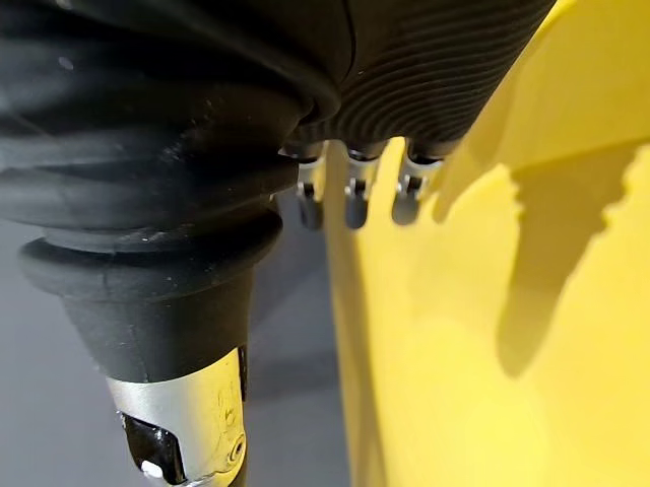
At what distance from the camera does pixel (484, 23) appear? 0.060 meters
What distance is pixel (569, 77) from the camera at? 0.114 meters
Let me know the depth of pixel (218, 451). 0.095 meters
Say which is more distant from the camera: pixel (517, 285) or pixel (585, 238). pixel (517, 285)
Give an estimate of the distance between pixel (517, 285) and pixel (243, 385). 0.129 meters
